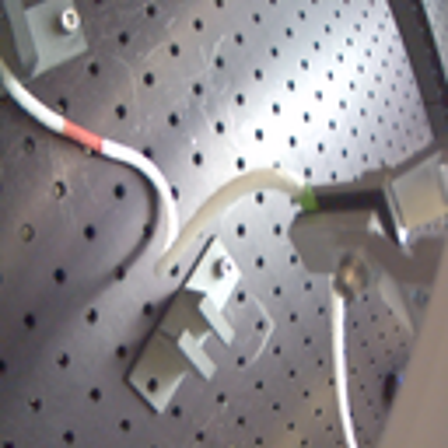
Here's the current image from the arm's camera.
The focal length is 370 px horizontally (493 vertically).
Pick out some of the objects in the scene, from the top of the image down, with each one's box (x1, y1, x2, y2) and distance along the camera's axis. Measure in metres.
- gray metal bracket: [0, 0, 88, 80], 0.169 m
- white cable: [0, 60, 63, 133], 0.159 m
- white cable: [102, 140, 178, 252], 0.194 m
- gray metal bracket: [130, 238, 242, 413], 0.214 m

